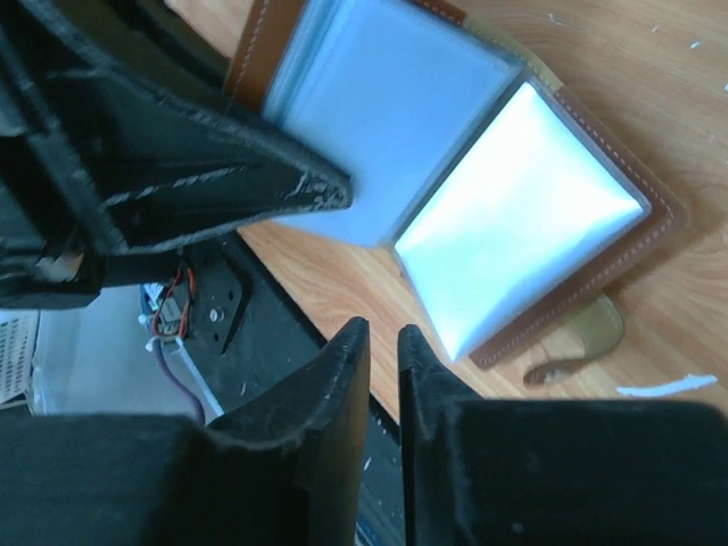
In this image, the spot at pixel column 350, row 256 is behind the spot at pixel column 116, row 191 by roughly 4.7in.
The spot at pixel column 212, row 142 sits 6.1in from the camera.
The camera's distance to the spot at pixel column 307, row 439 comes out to 2.5in.
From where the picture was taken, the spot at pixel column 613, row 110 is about 6.6in away.
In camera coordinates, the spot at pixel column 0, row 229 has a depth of 5.8in.
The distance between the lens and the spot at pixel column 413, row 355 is 4.4in.
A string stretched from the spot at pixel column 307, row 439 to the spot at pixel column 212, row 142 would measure 4.6in.
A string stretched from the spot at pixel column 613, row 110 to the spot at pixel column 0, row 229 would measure 7.9in.
